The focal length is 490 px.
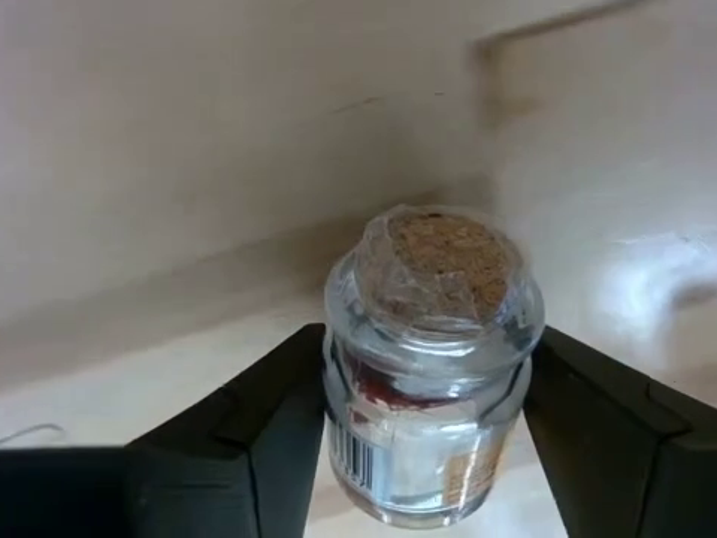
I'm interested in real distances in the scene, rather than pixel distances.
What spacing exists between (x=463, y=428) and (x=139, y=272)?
0.071m

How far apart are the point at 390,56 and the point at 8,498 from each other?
2.98 inches

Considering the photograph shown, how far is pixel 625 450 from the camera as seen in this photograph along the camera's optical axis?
6.9cm

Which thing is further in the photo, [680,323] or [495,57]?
[680,323]

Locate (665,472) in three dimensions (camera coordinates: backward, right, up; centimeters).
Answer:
(-6.1, 4.0, -2.7)

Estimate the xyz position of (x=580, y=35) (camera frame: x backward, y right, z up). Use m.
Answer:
(-0.082, 0.039, 0.041)

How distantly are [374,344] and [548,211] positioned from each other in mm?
53

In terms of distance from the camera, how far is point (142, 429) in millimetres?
132

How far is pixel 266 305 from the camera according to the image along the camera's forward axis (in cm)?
11.1

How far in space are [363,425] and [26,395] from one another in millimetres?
87

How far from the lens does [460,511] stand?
97mm

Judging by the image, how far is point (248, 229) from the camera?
98mm

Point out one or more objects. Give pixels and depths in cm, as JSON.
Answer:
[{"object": "cork stopper", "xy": [453, 263], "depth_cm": 8.2}]

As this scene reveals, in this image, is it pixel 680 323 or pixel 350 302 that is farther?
pixel 680 323

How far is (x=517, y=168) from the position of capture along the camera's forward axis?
9.7 cm

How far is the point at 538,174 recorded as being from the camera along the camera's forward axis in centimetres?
9.8

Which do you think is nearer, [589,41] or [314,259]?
[589,41]

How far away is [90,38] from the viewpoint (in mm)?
75
